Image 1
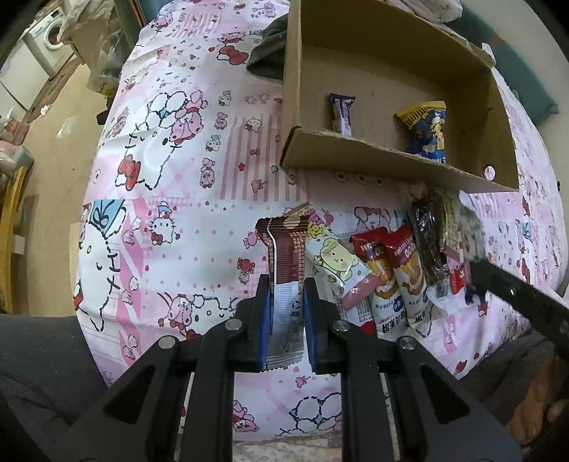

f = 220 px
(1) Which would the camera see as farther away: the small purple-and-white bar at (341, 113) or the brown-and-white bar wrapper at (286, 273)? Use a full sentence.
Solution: Between the small purple-and-white bar at (341, 113) and the brown-and-white bar wrapper at (286, 273), the greater distance from the camera belongs to the small purple-and-white bar.
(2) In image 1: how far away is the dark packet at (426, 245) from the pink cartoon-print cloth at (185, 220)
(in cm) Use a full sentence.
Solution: A string stretched from the pink cartoon-print cloth at (185, 220) to the dark packet at (426, 245) would measure 23.4 cm.
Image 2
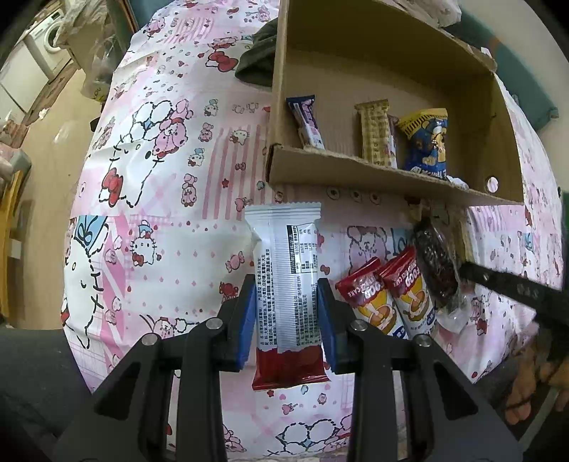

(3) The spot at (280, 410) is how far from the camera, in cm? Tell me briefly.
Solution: The spot at (280, 410) is at a depth of 13.4 cm.
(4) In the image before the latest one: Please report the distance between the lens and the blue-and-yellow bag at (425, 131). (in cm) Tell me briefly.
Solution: The blue-and-yellow bag at (425, 131) sits 19.6 cm from the camera.
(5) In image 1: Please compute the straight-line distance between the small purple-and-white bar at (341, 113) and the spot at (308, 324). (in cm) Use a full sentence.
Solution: The straight-line distance between the small purple-and-white bar at (341, 113) and the spot at (308, 324) is 20.0 cm.
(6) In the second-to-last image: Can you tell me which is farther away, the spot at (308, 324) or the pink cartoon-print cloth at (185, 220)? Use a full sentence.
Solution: From the camera's viewpoint, the farther of the spot at (308, 324) and the pink cartoon-print cloth at (185, 220) is the pink cartoon-print cloth at (185, 220).
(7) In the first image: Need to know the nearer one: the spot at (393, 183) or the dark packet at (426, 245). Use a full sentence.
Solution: Between the spot at (393, 183) and the dark packet at (426, 245), the lens is nearest to the dark packet at (426, 245).
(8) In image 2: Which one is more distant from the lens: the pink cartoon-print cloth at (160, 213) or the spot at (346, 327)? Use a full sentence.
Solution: Of the pink cartoon-print cloth at (160, 213) and the spot at (346, 327), the more distant from the viewpoint is the pink cartoon-print cloth at (160, 213).
